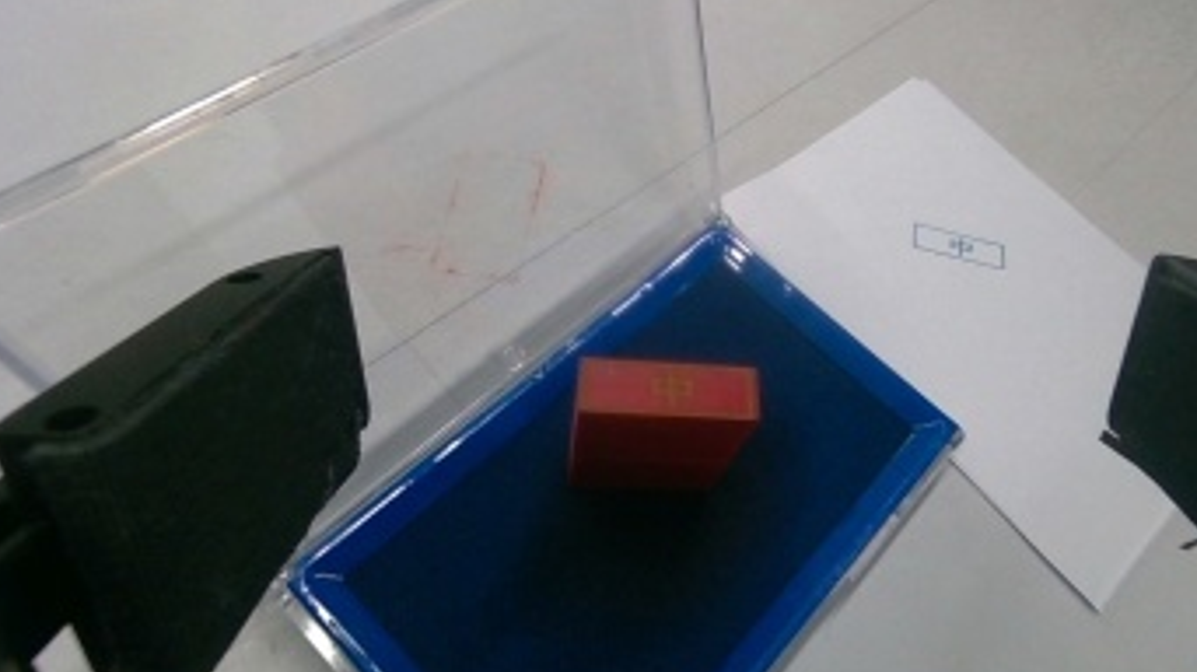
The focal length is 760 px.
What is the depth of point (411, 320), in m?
0.183
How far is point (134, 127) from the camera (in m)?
0.208
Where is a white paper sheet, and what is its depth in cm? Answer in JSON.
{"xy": [918, 232], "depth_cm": 23.5}
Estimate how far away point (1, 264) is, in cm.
9.7
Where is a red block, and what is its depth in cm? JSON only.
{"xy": [666, 414], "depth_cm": 13.2}
